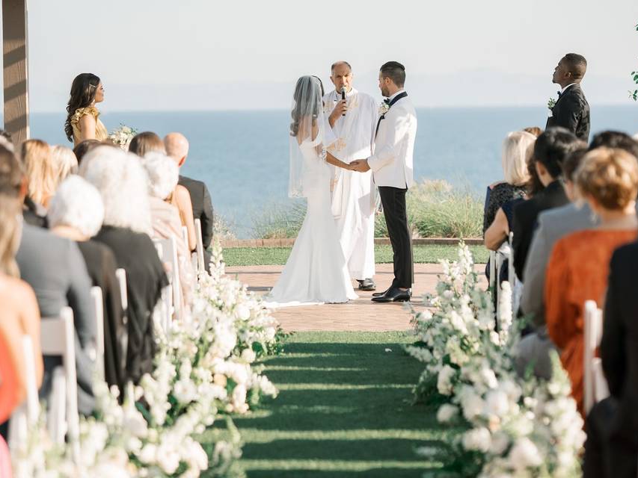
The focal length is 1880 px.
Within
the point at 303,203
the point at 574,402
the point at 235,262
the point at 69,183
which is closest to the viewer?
the point at 574,402

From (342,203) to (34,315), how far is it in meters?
12.2

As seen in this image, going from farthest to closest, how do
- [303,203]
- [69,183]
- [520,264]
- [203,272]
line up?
[303,203] > [203,272] > [520,264] > [69,183]

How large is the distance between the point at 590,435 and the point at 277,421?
3.85 m

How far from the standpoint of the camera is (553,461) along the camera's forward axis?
632 cm

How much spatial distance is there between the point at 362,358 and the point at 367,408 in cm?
244

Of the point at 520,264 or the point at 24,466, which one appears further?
the point at 520,264

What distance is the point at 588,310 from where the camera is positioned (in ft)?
20.8

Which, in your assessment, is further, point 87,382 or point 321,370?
point 321,370

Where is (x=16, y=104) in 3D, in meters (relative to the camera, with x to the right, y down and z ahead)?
(-3.27, -1.46, 20.30)

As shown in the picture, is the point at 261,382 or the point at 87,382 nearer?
the point at 87,382

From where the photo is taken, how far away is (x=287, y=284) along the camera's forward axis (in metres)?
17.1

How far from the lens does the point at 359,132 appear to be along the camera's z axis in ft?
58.9

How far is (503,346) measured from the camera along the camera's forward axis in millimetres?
8844

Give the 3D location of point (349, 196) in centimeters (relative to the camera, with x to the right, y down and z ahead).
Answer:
(29, -41, 1803)

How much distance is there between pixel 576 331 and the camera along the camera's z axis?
7.32 meters

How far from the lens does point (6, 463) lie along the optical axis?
5.72 meters

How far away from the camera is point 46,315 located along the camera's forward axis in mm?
6984

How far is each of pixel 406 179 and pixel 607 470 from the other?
1105 centimetres

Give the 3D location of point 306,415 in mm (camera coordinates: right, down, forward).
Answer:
(-68, 947, 10046)

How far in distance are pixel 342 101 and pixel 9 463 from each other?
12.2 metres

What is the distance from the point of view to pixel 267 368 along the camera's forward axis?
39.9 feet

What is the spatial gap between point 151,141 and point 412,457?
3.66m
